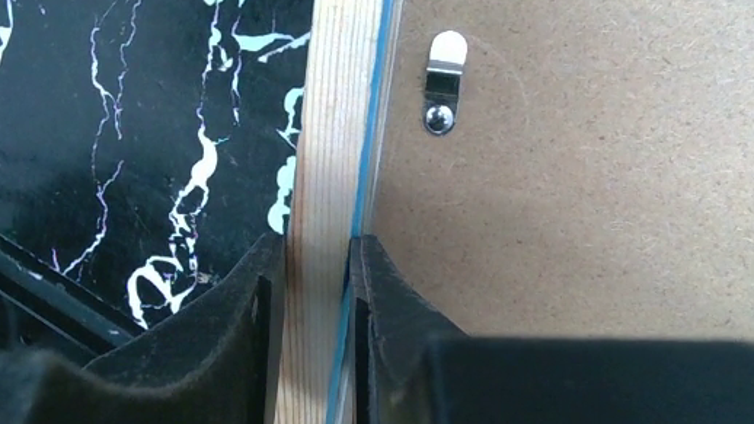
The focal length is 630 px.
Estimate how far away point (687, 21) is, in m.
0.157
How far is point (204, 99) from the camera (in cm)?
22.3
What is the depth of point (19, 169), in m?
0.265
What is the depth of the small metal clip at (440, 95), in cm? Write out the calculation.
Real size ≈ 3.0 cm
Opposite edges: (434, 134), (451, 31)
Apparent size = √((451 − 434)² + (134 − 31)²) = 104 px
Distance = focal length × real size / apparent size = 630 × 3.0 / 104 = 18.2 cm
